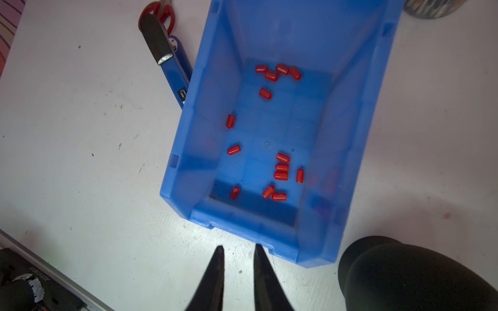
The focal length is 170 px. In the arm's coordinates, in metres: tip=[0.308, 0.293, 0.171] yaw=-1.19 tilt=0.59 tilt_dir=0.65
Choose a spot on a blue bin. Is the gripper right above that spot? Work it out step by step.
Blue bin: pixel (331, 38)
Spot straight below the gripper: (261, 204)
Offset right in the picture ≈ 0.084 m
Offset up in the picture ≈ 0.184 m
Picture right, in the arm's axes = (cos(yaw), sin(yaw)) = (cos(-1.19), sin(-1.19)) = (0.372, -0.928)
Picture up, in the arm's axes = (-sin(yaw), cos(yaw)) = (0.928, 0.372)
Move = offset right × picture right + offset up × picture up = 0.084 × (0.372, -0.928) + 0.184 × (0.928, 0.372) = (0.202, -0.010) m
Goal = tip + move = (0.308, 0.293) + (0.202, -0.010) = (0.510, 0.283) m
Length of the move = √(0.202² + (-0.010)²) = 0.202 m
Lined up (within 0.02 m)? 0.202 ≥ 0.02, so no
